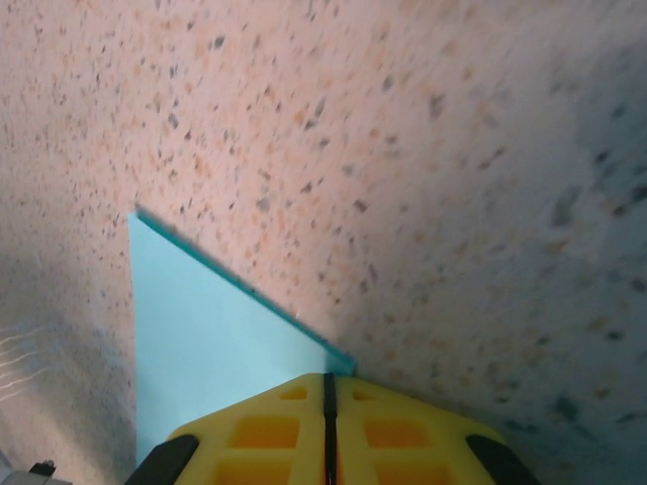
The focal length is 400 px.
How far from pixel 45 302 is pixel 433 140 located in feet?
0.809

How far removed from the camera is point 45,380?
0.882ft

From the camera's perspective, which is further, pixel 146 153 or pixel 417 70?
pixel 146 153

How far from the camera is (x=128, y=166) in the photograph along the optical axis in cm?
13.1

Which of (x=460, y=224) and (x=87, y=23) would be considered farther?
(x=87, y=23)

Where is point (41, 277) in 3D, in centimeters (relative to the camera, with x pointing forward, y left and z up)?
(22.1, 16.0, -1.7)

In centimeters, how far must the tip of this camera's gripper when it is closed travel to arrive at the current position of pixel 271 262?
3.4

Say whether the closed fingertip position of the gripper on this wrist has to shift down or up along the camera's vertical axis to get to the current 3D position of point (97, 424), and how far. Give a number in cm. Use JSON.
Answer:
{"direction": "down", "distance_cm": 6.5}

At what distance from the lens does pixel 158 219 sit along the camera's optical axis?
0.417ft

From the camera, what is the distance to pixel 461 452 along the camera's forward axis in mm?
57

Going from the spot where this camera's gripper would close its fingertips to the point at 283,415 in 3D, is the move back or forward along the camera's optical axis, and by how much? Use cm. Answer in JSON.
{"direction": "back", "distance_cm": 2.4}

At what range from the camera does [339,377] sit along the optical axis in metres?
0.086

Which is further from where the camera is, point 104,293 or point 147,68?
point 104,293

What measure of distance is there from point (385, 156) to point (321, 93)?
0.74 inches

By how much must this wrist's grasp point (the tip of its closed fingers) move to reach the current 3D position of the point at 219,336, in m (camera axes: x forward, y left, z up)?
(0.027, 0.033, 0.007)

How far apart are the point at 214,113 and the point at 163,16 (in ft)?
0.102

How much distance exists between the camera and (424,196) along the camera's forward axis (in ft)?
0.228

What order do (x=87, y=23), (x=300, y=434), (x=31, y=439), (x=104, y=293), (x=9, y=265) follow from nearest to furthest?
(x=300, y=434), (x=87, y=23), (x=104, y=293), (x=9, y=265), (x=31, y=439)

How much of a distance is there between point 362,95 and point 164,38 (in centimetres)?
6.5

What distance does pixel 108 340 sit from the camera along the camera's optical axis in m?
0.178

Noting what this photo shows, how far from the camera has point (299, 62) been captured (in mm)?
79

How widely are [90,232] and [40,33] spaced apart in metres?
0.078

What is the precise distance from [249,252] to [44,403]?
11.21 inches

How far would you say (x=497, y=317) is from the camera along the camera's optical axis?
0.217ft

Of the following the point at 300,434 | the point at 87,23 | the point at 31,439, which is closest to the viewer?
the point at 300,434

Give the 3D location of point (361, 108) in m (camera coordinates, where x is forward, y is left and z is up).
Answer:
(0.073, -0.007, 0.026)

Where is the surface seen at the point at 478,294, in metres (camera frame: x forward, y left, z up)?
(0.067, -0.026, -0.008)
